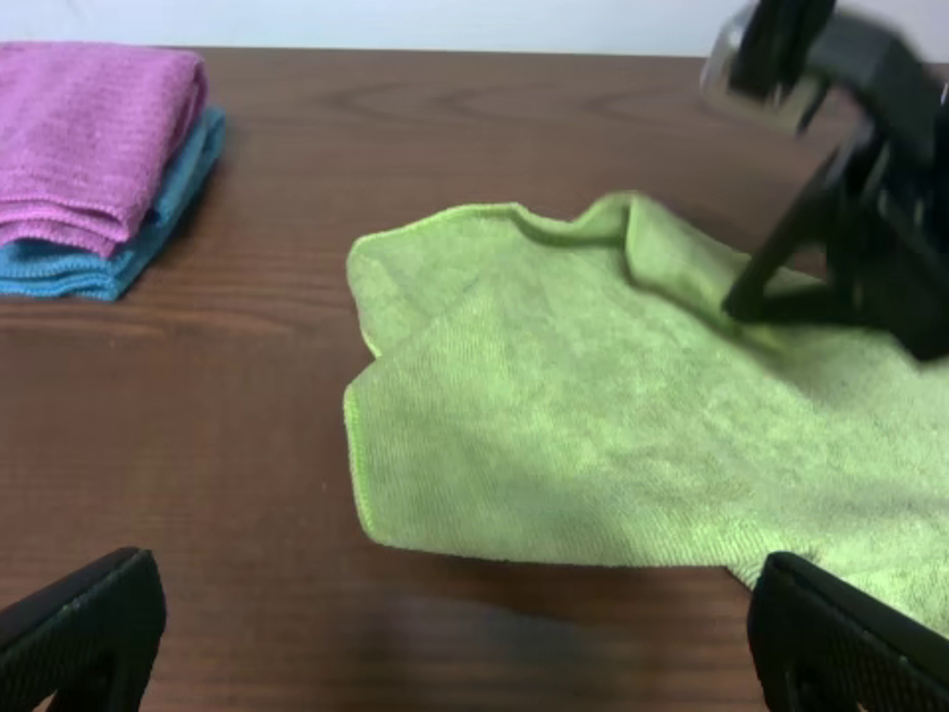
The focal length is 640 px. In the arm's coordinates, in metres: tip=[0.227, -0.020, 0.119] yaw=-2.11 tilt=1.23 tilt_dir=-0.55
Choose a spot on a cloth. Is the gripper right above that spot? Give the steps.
Cloth: at (590, 426)
Going straight down, the gripper lands: below the image
Offset right in the image: about 0.066 m
Offset up in the image: about 0.129 m
Image right, in the arm's axes = (cos(yaw), sin(yaw)) = (cos(-2.11), sin(-2.11)) = (-0.513, -0.858)
Image up, in the arm's axes = (-sin(yaw), cos(yaw)) = (0.858, -0.513)
Move = offset right * image right + offset up * image up = 0.066 * (-0.513, -0.858) + 0.129 * (0.858, -0.513) = (0.077, -0.123) m
New position = tip + move = (0.227, -0.020) + (0.077, -0.123) = (0.304, -0.143) m
Distance to move = sqrt(0.077^2 + (-0.123)^2) = 0.145 m
Lined up (within 0.02 m)? 0.145 >= 0.02, so no
